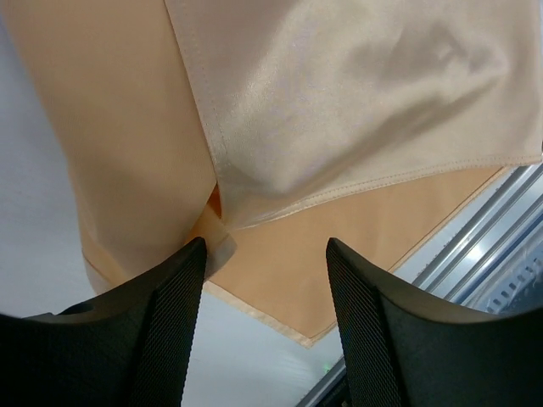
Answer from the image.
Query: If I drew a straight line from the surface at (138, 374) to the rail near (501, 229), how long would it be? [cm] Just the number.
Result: 31.6
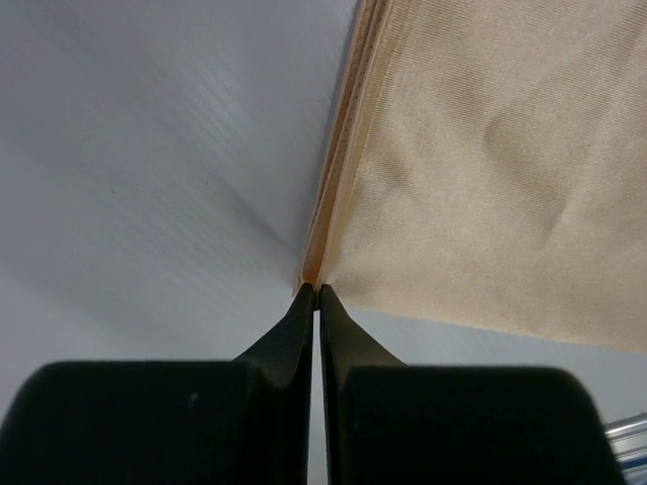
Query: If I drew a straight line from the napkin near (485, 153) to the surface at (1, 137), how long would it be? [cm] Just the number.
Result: 15.1
